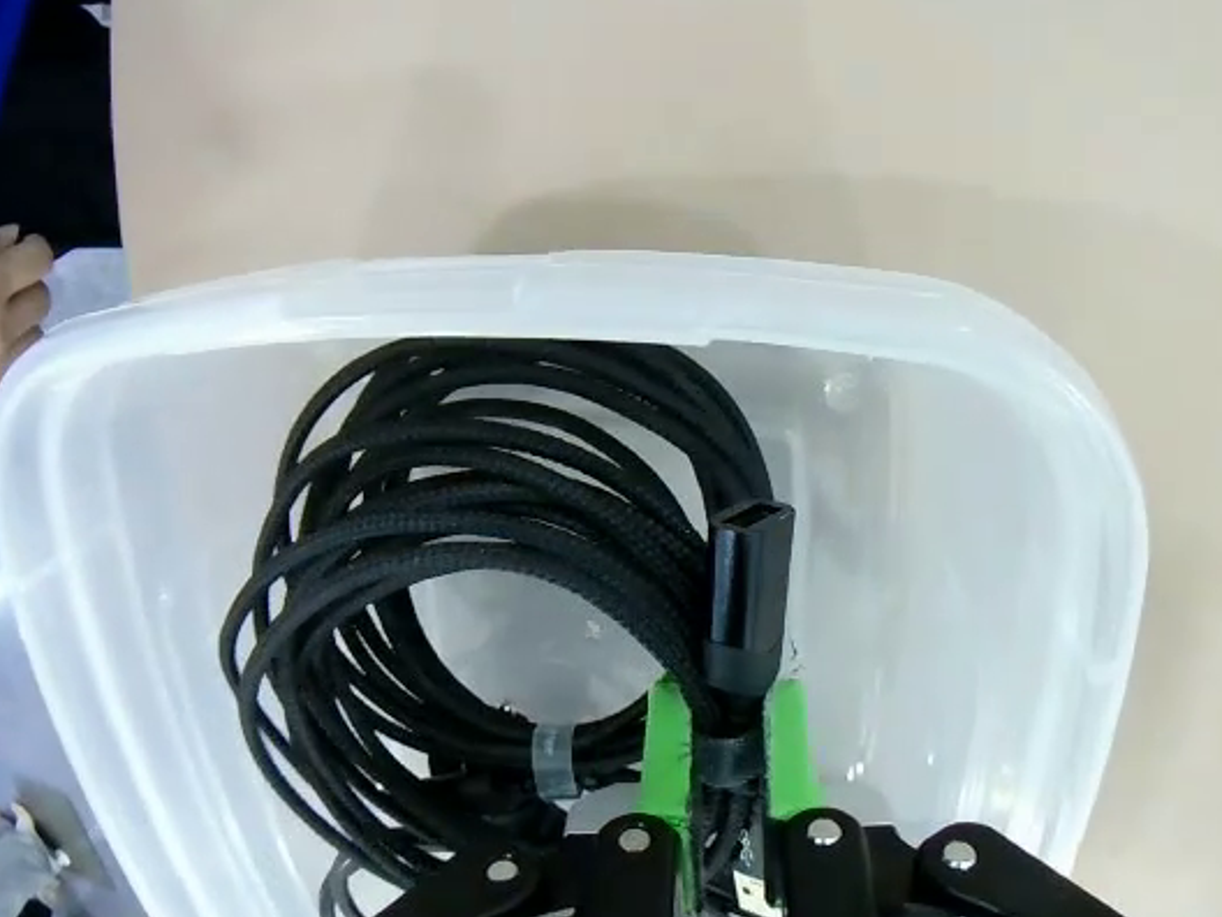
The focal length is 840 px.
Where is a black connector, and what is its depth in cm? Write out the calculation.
Pixel: (751, 538)
Endpoints: (711, 596), (785, 601)
Apparent span = √((785 - 711)² + (601 - 596)²) = 74 px
True span ≈ 1.2 cm
Depth = focal length · true span / apparent span = 840 · 1.2 / 74 = 13.6 cm
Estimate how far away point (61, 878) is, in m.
1.79
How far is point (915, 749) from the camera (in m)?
0.26
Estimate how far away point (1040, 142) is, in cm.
19.2
